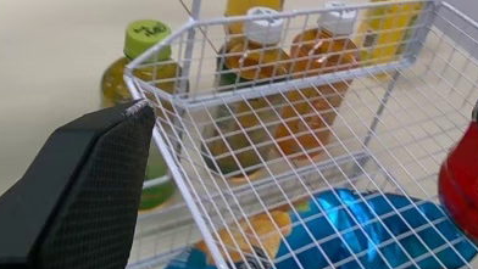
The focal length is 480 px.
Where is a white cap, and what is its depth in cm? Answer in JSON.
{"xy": [270, 31], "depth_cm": 33.8}
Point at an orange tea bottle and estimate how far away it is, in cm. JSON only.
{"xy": [323, 49], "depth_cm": 38.2}
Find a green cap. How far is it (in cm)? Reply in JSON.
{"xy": [145, 32], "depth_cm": 29.4}
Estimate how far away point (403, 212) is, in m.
0.287
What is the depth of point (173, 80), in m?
0.249
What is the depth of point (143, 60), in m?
0.228
